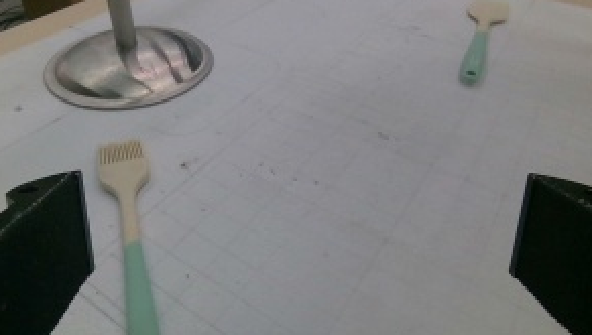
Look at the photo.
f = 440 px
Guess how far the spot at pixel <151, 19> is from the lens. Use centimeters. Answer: It's about 47 centimeters away.
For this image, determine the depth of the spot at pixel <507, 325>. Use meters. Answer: Around 0.22 meters.
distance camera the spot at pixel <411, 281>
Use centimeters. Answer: Looks like 24 centimeters.
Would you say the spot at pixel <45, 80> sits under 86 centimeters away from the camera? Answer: yes
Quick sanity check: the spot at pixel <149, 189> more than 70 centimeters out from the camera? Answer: no
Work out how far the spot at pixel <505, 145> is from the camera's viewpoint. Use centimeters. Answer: About 34 centimeters from the camera.
